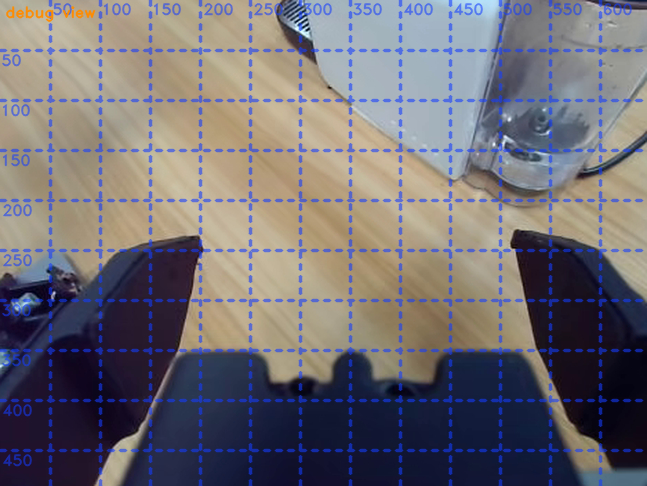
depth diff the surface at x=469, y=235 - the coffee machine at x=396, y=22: 1.7 inches.
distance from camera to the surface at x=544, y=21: 7.4 inches.
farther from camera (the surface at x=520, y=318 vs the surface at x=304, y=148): The surface at x=304, y=148.
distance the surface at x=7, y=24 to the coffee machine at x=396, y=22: 20.8 inches.
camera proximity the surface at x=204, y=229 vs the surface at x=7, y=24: The surface at x=204, y=229.
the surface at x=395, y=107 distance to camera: 12.8 inches.
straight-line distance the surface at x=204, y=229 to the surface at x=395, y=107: 7.2 inches.
